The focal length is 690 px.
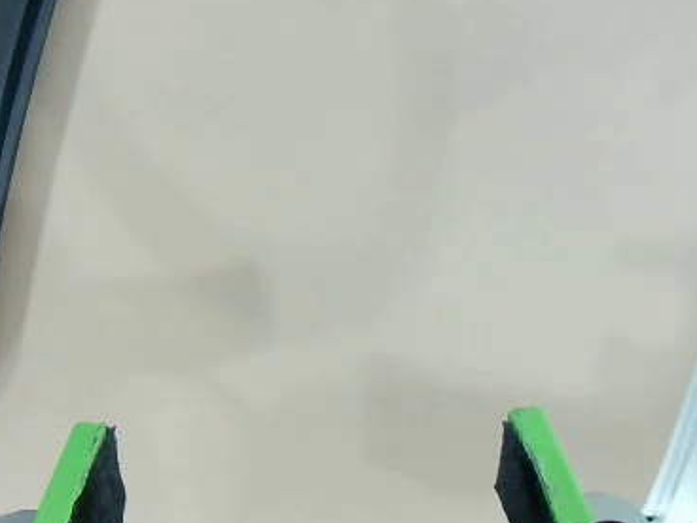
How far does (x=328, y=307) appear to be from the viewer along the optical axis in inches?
10.38

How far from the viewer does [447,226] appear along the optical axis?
10.55 inches

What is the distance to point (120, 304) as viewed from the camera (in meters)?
0.249

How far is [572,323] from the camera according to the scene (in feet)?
0.932

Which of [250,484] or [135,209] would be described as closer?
[135,209]

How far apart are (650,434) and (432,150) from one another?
0.173 meters

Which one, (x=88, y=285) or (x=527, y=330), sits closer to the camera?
(x=88, y=285)

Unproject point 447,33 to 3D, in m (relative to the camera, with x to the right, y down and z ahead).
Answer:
(0.040, -0.089, 0.258)

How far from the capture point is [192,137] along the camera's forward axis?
0.246 meters

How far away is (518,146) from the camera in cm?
26.9

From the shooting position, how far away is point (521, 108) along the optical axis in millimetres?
267

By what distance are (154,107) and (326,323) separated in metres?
0.105

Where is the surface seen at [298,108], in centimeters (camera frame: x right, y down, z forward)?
(-1.8, -5.7, 25.1)

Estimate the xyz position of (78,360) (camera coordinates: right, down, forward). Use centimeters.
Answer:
(-10.4, 3.9, 24.9)

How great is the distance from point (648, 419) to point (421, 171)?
16.3 cm

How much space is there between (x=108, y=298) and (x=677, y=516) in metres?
0.446

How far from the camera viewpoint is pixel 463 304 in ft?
0.897

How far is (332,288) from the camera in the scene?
26.3 centimetres

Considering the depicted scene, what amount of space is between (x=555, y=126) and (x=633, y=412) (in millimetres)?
137

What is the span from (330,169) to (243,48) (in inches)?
2.21

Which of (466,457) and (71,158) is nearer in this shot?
(71,158)
